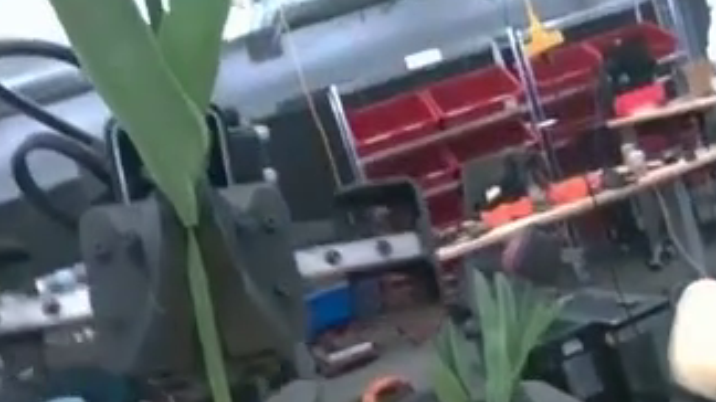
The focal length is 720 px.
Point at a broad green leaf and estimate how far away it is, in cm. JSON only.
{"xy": [98, 14], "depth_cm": 14.5}
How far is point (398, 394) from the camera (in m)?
2.022
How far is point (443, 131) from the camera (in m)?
4.573
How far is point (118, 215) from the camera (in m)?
0.237
